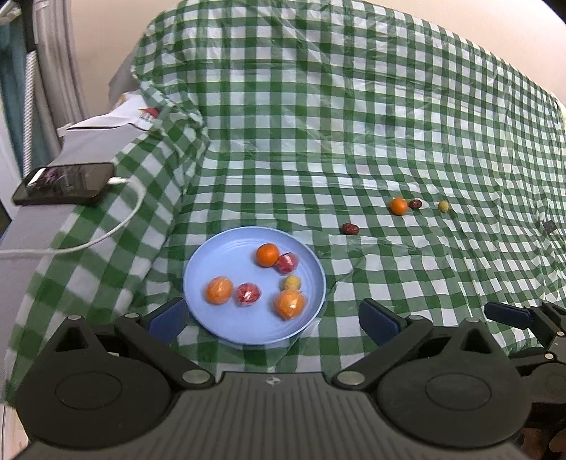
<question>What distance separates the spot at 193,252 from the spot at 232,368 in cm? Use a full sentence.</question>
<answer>The distance separating the spot at 193,252 and the spot at 232,368 is roughly 19.9 centimeters.</answer>
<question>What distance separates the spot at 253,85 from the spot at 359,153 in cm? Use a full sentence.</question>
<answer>The distance separating the spot at 253,85 and the spot at 359,153 is roughly 31.1 centimeters.</answer>
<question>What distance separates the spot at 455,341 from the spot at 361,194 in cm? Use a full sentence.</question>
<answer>The distance separating the spot at 455,341 and the spot at 361,194 is roughly 51.4 centimeters.</answer>
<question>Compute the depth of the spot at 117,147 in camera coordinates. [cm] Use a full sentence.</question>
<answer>By my estimate, the spot at 117,147 is 34.6 centimeters from the camera.</answer>
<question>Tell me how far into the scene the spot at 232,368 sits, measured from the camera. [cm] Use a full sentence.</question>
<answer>The distance from the camera to the spot at 232,368 is 28.1 centimeters.</answer>
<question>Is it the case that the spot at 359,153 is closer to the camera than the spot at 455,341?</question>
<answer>no</answer>
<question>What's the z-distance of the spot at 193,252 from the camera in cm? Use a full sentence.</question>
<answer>The distance between the lens and the spot at 193,252 is 40.9 centimeters.</answer>
